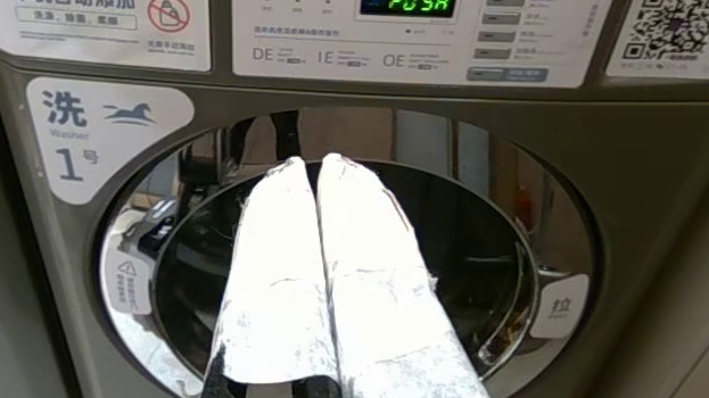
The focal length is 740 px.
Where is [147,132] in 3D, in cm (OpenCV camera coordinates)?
(-18.5, -6.0, 64.7)

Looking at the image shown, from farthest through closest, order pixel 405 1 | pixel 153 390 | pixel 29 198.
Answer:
pixel 153 390 > pixel 29 198 > pixel 405 1

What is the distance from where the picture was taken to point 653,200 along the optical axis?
0.755 metres

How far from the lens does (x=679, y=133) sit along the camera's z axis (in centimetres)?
69.3

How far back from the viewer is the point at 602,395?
104.6cm

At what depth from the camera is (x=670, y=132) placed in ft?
2.262

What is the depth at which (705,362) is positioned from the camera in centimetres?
90.5

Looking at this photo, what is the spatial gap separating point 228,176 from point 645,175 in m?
0.388

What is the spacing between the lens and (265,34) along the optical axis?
22.90 inches

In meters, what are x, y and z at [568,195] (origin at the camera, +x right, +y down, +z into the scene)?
(0.200, -0.004, 0.739)

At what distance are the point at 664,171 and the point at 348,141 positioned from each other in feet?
0.969

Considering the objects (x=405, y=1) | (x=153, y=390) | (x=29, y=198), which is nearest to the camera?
(x=405, y=1)

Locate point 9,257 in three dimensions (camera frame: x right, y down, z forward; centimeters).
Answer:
(-40.6, 6.8, 82.9)

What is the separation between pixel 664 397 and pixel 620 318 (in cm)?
14.5

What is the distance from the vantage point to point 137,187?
0.697 m

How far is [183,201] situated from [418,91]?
9.85 inches

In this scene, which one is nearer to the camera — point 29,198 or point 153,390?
point 29,198

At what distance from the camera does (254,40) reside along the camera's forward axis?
0.585 metres

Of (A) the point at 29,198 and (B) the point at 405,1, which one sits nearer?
(B) the point at 405,1

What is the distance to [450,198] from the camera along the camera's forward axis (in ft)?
2.422

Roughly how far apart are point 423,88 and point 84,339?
537 millimetres

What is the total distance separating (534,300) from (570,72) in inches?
11.93
